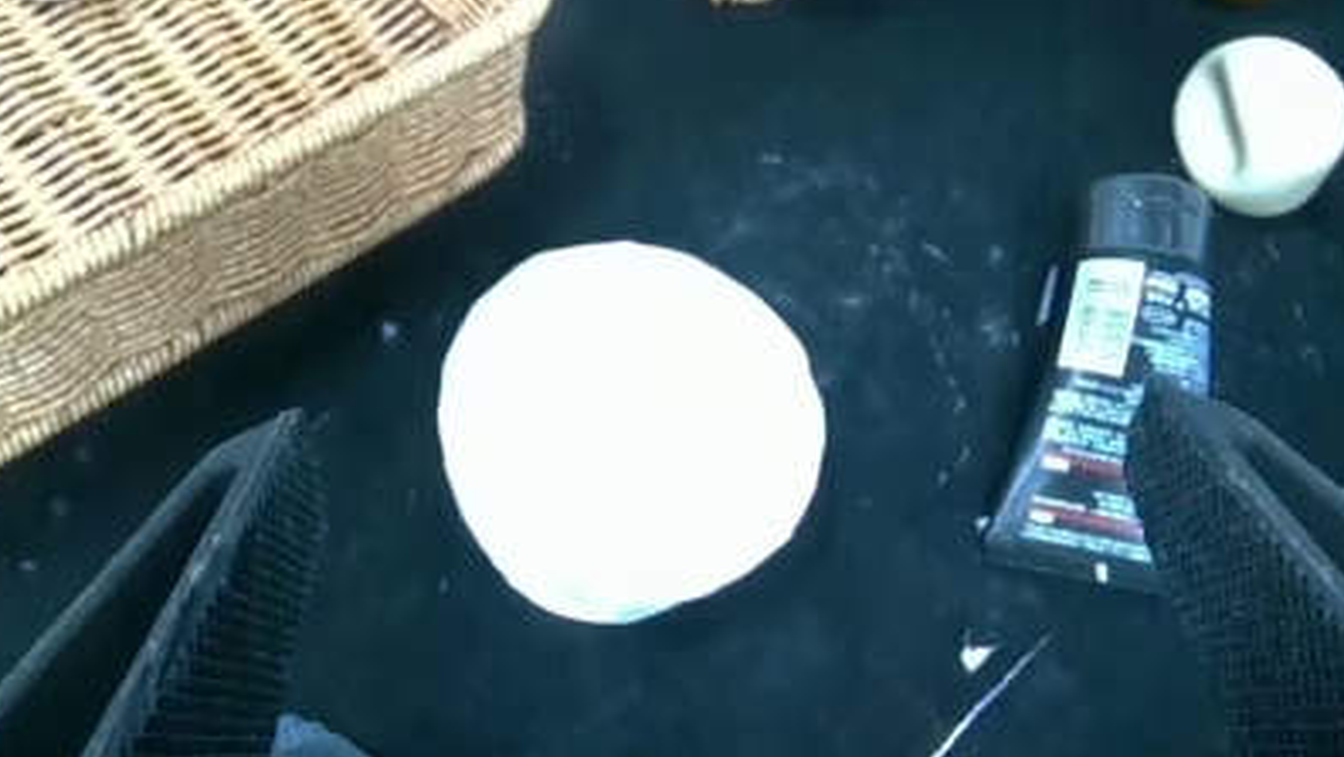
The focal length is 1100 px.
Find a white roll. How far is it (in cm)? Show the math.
Location: (629, 405)
Edge pixels: (451, 488), (804, 358)
Apparent size = √((804 - 451)² + (488 - 358)²) = 376 px
Actual size ≈ 10.5 cm
Distance from the camera = focal length · actual size / apparent size = 1100 · 10.5 / 376 = 30.7 cm
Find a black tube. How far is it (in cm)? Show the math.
Location: (1135, 303)
Edge pixels: (1069, 576), (1166, 177)
Apparent size = √((1166 - 1069)² + (576 - 177)²) = 411 px
Actual size ≈ 13.0 cm
Distance from the camera = focal length · actual size / apparent size = 1100 · 13.0 / 411 = 34.8 cm
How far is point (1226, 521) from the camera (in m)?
0.101
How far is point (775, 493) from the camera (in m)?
0.295
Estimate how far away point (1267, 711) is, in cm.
9.6
